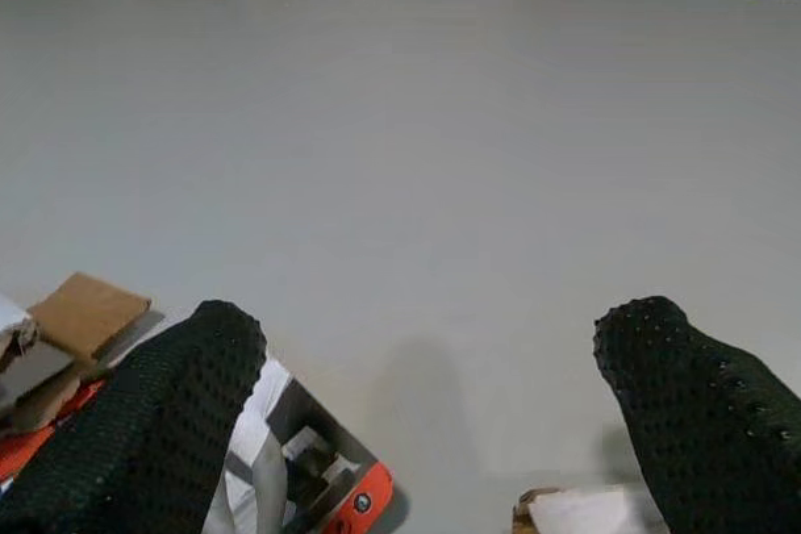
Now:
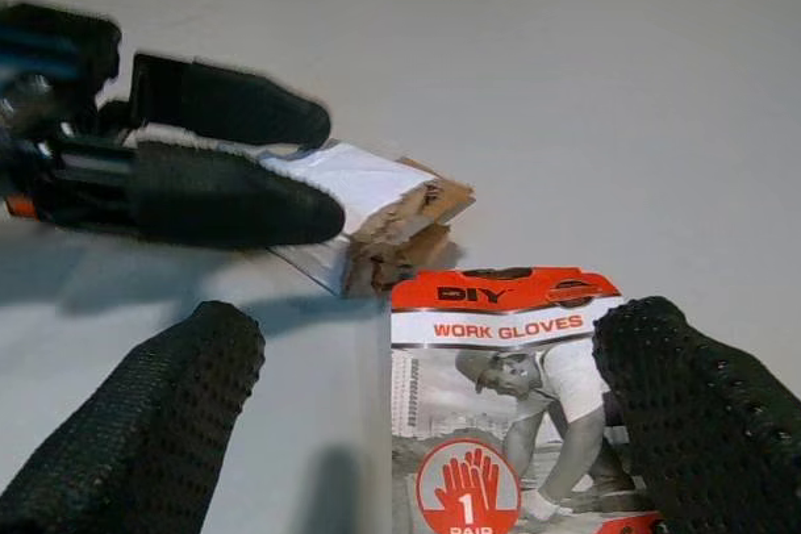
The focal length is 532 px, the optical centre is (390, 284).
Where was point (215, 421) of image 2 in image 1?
on the gripper
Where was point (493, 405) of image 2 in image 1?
hidden
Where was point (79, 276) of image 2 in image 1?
out of view
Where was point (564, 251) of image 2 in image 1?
[276, 316]
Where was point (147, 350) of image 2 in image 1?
on the gripper
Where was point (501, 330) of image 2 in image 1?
hidden
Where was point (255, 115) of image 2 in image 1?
out of view
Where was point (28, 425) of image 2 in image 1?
out of view
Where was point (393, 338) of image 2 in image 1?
hidden
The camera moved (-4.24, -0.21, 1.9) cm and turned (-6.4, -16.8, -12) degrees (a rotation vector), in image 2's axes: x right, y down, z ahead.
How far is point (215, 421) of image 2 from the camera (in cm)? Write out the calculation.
Match in image 1: it moves with the camera, so can't triangulate
Depth ≈ 8.2 cm
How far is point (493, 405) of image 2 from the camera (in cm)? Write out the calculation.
Match in image 1: hidden, so can't triangulate
Depth ≈ 12.9 cm
